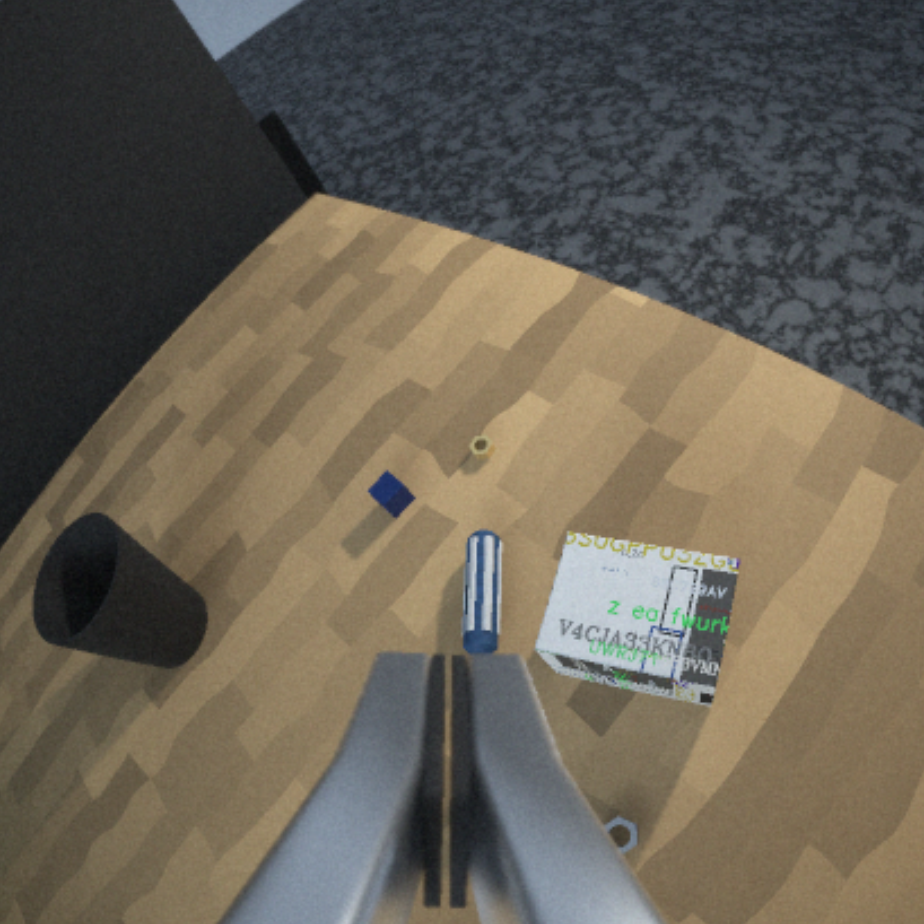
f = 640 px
Which way is the nut located at x=482, y=452 from the gripper, left or right? Right, as far as I can tell.
If I want the fingers aimed exactly at the nut located at x=631, y=827, how do I shift them without going forward, in cm? A rough figure will do. Move 8 cm right and 15 cm down.
So is the block located at x=391, y=493 left of the fingers, or right of them? left
how far ahead along the gripper direction is the cup
Report lengths in cm. A rough figure will do. Still 22 cm.
